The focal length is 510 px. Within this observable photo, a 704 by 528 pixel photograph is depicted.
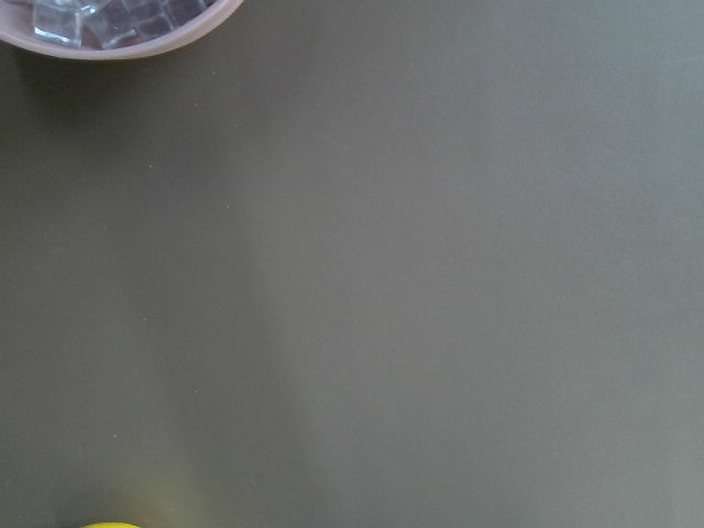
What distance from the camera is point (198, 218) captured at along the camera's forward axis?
1.151 ft

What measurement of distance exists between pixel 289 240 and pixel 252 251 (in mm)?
27

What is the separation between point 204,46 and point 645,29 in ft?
0.946

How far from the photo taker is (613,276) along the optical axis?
0.364 m

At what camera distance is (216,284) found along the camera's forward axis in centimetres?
36.0

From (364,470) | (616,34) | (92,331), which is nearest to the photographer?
(616,34)

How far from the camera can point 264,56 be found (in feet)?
1.087

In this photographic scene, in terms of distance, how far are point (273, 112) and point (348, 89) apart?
0.052 meters

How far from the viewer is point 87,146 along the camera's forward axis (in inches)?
13.38

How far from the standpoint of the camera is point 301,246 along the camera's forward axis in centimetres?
35.6

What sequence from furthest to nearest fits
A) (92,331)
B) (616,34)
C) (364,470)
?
(364,470)
(92,331)
(616,34)

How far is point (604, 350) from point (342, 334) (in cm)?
19.4

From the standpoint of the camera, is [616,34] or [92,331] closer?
[616,34]

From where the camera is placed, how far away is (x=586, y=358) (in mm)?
376

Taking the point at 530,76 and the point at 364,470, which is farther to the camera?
the point at 364,470

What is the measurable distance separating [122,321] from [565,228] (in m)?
0.321

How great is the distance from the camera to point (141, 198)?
347 mm

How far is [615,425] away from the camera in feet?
1.271

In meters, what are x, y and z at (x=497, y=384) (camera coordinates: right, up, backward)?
(0.107, -0.091, -0.379)

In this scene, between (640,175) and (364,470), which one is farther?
(364,470)

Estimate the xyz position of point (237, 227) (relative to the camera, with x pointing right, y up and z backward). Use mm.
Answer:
(-81, 24, -352)

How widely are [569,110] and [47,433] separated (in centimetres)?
44.1

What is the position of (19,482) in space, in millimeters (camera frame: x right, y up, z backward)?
(-256, -168, -387)
